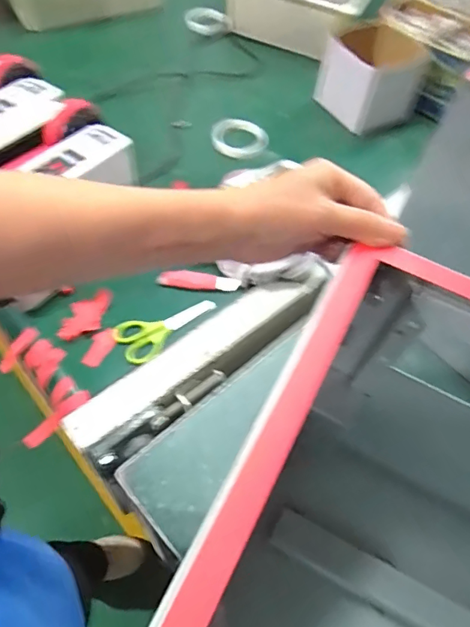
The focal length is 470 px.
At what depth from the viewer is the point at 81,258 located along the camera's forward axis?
0.270m

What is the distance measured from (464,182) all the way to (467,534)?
0.355m

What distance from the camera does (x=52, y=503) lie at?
50.16 inches

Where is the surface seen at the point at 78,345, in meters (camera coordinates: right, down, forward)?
(-0.192, 0.039, 0.575)

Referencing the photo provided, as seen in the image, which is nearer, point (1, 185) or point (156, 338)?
point (1, 185)

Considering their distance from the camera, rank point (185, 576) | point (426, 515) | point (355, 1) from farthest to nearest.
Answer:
1. point (355, 1)
2. point (426, 515)
3. point (185, 576)

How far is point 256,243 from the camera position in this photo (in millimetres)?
286

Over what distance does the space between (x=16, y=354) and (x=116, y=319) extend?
0.416 feet

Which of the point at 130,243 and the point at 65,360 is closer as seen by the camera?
the point at 130,243

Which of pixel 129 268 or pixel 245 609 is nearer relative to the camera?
pixel 129 268

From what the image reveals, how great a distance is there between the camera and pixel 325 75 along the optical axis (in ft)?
2.892

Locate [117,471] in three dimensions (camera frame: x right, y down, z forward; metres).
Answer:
(-0.125, 0.168, 0.501)

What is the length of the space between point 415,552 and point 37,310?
0.509m

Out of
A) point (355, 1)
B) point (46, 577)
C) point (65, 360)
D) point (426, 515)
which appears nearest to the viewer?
point (46, 577)

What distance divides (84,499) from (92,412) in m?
0.909

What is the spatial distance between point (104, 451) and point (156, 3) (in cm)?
102.4

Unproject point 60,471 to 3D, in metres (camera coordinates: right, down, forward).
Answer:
(-0.482, 0.436, 1.298)

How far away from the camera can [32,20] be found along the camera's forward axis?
982 mm

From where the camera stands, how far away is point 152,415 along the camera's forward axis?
1.744 feet

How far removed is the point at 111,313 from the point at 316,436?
0.974ft

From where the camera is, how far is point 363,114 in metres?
0.841

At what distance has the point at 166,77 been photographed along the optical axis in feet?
2.957

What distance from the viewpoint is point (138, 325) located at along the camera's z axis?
59.4cm
